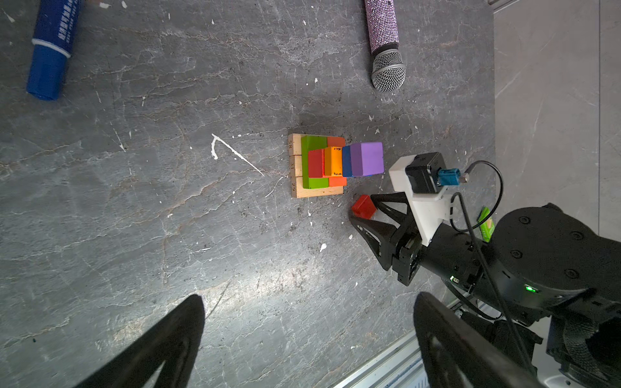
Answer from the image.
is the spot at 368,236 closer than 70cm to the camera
yes
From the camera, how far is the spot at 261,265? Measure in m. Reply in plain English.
Along the camera's viewing axis, the spot at 261,265 is 0.260m out.
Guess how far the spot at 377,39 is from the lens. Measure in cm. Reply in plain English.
From the viewpoint of this photo, the spot at 377,39 is 32.3cm away.
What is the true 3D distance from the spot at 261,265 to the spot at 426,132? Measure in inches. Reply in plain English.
The spot at 261,265 and the spot at 426,132 sit about 15.4in from each other.
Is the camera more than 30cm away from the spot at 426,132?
yes
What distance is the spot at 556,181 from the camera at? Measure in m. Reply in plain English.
The estimated depth of the spot at 556,181 from the camera is 0.587m.
